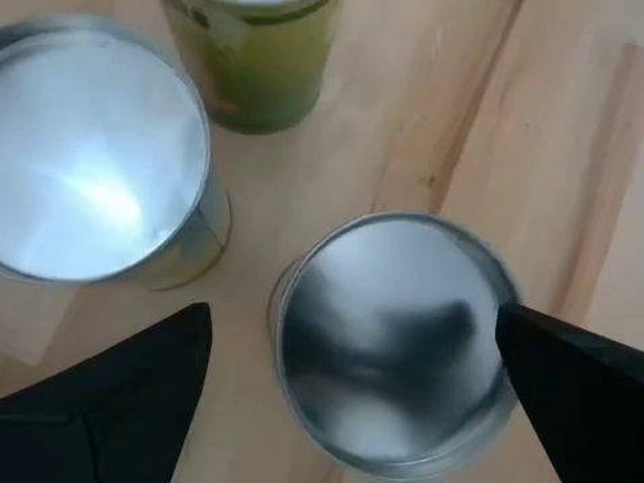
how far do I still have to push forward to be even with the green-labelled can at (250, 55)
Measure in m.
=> Still 0.056 m.
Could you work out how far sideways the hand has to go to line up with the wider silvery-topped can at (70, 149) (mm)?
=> Close to 72 mm left.
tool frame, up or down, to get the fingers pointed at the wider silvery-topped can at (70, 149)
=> You'd move up.
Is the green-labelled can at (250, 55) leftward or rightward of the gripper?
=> Easy: left.
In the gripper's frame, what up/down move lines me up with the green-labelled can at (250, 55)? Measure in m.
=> Go 0.064 m up.
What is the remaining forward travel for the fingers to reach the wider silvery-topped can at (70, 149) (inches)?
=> Still 0.4 in.
